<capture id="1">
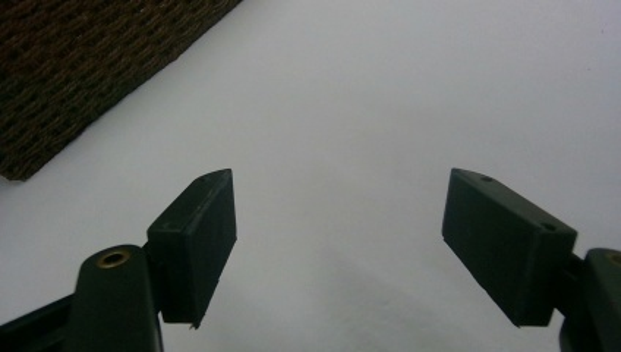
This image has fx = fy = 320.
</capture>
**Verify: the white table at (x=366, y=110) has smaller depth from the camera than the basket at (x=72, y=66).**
yes

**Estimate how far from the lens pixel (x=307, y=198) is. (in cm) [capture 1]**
21.1

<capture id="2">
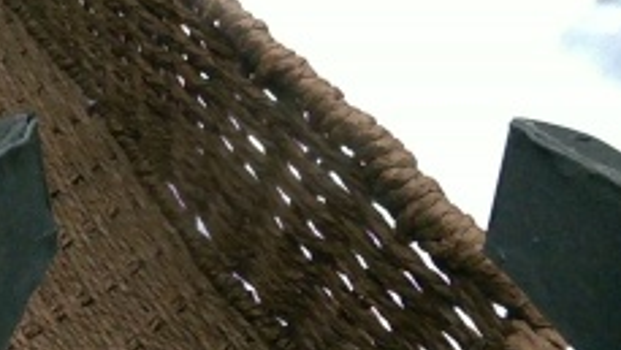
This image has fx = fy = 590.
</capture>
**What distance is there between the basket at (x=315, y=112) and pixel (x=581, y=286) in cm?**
7.3

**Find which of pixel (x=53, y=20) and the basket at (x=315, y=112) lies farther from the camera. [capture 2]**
pixel (x=53, y=20)

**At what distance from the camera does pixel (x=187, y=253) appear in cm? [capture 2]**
23.5

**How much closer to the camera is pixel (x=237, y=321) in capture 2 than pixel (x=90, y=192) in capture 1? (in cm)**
4.3

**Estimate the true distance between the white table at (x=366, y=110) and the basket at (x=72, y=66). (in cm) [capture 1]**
25.9

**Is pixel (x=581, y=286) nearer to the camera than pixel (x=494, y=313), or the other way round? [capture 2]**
pixel (x=581, y=286)

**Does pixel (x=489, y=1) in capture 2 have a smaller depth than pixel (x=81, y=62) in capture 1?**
no

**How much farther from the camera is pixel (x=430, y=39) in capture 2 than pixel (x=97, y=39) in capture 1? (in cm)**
7.6

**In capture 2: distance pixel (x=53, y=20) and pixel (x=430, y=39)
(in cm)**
21.0

